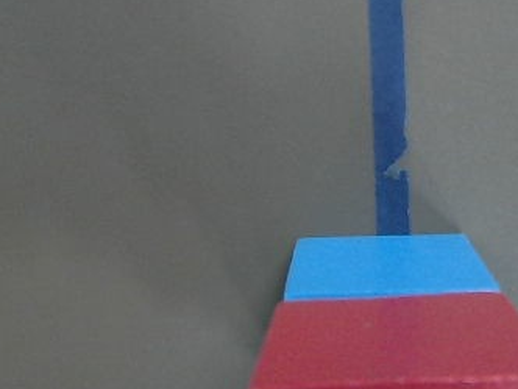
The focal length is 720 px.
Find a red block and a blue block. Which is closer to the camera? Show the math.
Red block: pixel (417, 385), depth ≈ 11.5 cm
Blue block: pixel (344, 266), depth ≈ 18.1 cm
Compare the depths: 11.5 < 18.1
Closer to the camera: red block
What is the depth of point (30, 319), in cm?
21.4
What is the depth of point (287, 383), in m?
0.116
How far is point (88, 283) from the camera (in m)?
0.213
